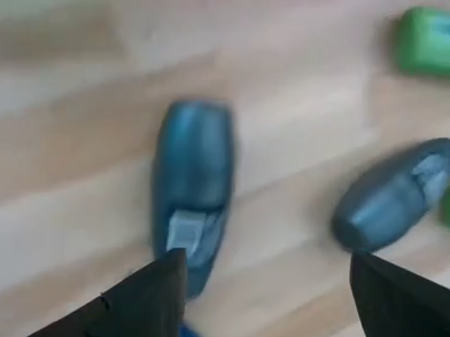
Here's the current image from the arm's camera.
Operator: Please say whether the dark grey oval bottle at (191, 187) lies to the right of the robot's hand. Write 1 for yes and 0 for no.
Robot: 0
